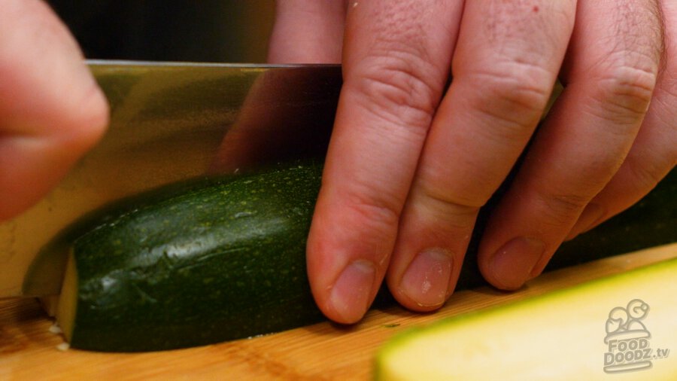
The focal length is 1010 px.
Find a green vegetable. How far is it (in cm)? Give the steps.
Pixel: (195, 267)
Edges: (57, 317), (308, 227)
Size in the image = √((308 - 57)² + (317 - 227)²) = 267 px
Physical size ≈ 5.8 cm
Depth = focal length · physical size / size in the image = 1010 · 5.8 / 267 = 21.9 cm
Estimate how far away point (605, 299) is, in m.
0.227
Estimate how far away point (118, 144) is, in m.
0.219
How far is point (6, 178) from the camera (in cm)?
18.3
